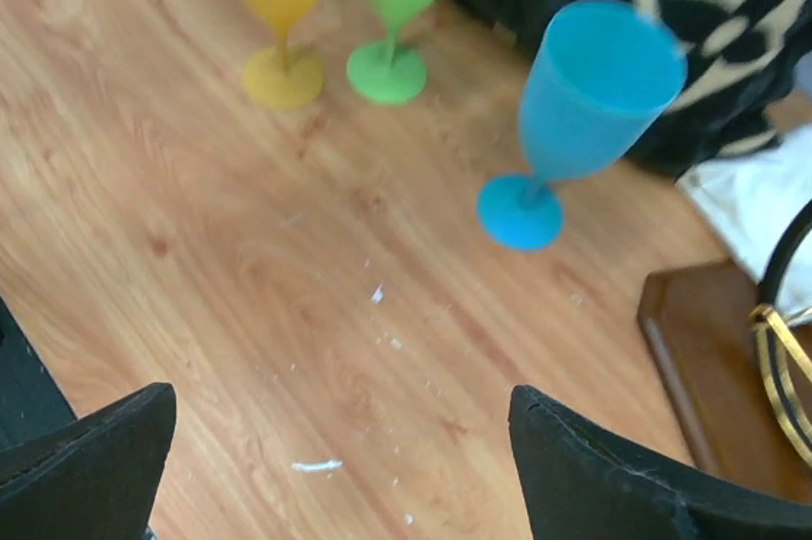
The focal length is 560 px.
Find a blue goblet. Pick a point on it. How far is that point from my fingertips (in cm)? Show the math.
Where the fingertips would meet: pixel (339, 401), depth ~ 14.9 cm
Blue goblet: pixel (607, 74), depth ~ 36.3 cm
Ahead = object depth - fingertip depth = 36.3 - 14.9 = 21.4 cm
Right of the fingertips ~ 16.5 cm
Down from the fingertips ~ -18.4 cm
Distance = sqrt(ahead**2 + right**2 + down**2) = sqrt(21.4**2 + 16.5**2 + (-18.4)**2) = 32.7 cm
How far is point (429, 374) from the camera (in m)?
0.418
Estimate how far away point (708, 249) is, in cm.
47.8
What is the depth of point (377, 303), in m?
0.435
